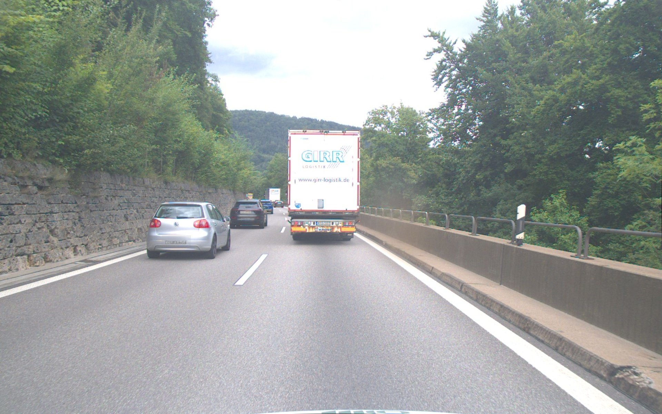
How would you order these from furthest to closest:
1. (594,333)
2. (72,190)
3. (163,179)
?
(163,179) > (72,190) > (594,333)

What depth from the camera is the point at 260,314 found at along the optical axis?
758 centimetres

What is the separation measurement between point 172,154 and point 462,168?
677 inches

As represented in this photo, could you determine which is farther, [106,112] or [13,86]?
[106,112]

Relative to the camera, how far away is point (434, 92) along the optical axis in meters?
39.0

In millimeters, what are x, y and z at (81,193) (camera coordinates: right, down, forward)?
(-6838, -274, 14940)

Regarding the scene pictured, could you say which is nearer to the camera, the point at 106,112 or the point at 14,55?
the point at 14,55

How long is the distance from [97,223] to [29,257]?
4.05m

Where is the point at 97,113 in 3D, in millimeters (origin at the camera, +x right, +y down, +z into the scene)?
(-6561, -2365, 15289)

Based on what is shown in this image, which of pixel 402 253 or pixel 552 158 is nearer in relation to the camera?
pixel 402 253

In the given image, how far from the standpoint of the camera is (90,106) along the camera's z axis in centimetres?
1412

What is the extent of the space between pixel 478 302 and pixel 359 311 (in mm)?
1940

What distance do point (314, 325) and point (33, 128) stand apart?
10.3 metres

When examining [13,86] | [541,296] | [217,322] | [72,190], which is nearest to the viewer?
[217,322]

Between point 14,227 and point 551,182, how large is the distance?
24.0 metres

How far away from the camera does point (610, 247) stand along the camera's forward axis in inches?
906

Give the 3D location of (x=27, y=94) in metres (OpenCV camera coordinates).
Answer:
(-7.17, -2.42, 12.93)

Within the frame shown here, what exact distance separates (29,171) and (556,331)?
11.5 m

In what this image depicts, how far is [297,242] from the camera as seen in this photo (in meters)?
21.1

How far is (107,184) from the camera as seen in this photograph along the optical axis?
17439mm

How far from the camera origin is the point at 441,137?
40.0 meters

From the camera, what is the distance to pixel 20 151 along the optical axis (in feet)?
42.2

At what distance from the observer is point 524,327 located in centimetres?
690
